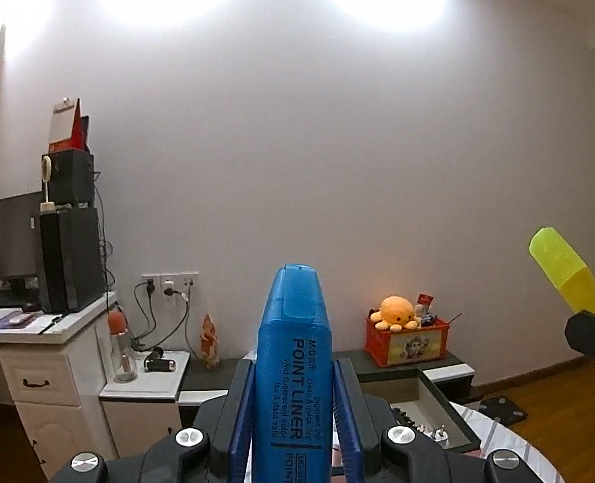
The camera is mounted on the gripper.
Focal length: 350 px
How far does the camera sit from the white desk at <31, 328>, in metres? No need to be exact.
Its depth is about 0.85 metres.
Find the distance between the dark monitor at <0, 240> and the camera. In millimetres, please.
I'd estimate 1110 millimetres.
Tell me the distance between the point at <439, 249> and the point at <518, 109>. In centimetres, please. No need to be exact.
Around 99 centimetres, point to point.
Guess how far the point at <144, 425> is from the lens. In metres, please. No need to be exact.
About 1.05 metres from the camera.
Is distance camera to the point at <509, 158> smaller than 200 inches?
Yes
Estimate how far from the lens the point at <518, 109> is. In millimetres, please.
Depth: 1603 millimetres.
